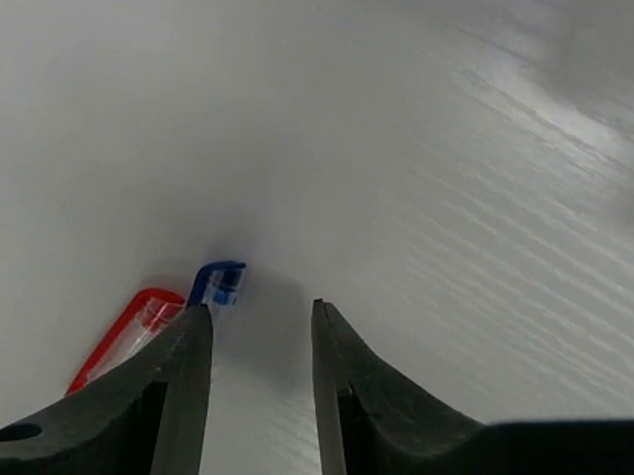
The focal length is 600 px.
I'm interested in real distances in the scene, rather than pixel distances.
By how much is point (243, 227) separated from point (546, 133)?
8.2 centimetres

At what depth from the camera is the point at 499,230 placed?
15.8 cm

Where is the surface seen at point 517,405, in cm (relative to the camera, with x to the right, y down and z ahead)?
(5.3, 4.5, 16.4)

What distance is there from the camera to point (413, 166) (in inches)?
6.21

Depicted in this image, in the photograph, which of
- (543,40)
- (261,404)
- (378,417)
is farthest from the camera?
(261,404)

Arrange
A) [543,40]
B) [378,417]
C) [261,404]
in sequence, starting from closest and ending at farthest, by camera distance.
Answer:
1. [378,417]
2. [543,40]
3. [261,404]

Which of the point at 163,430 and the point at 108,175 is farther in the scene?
the point at 108,175

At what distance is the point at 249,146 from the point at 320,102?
2.2 centimetres

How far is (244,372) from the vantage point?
0.170m

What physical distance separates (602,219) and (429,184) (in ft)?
0.144

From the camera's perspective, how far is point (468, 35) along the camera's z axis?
0.499ft

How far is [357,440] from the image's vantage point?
0.238 ft

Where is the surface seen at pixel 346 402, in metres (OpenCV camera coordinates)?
(0.004, 0.024, 0.086)

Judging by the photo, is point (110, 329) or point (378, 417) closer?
point (378, 417)

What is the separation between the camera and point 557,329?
6.29 inches

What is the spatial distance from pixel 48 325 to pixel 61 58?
0.253 feet

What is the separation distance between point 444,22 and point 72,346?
13.7 centimetres

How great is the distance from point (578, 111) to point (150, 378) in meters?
0.120

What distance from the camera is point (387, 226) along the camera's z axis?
0.526 ft

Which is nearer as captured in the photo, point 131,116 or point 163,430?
point 163,430

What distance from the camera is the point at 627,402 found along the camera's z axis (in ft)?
0.527

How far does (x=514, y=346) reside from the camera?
0.530 ft

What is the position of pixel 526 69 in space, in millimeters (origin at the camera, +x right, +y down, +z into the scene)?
(52, -42, 152)
